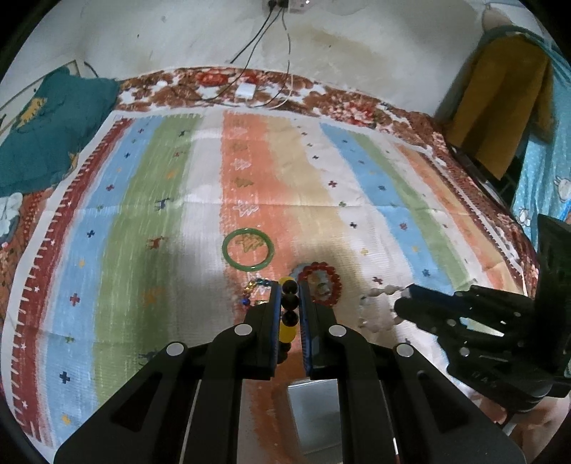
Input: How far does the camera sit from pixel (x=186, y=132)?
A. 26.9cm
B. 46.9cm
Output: B
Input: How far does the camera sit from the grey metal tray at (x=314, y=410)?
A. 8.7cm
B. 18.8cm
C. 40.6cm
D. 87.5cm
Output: B
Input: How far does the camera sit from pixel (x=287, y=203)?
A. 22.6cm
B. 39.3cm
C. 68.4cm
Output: B
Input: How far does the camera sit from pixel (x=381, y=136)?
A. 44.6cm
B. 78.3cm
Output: B
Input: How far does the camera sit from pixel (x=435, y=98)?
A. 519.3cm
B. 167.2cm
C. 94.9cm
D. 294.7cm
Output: C
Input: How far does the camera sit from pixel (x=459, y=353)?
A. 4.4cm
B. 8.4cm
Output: B
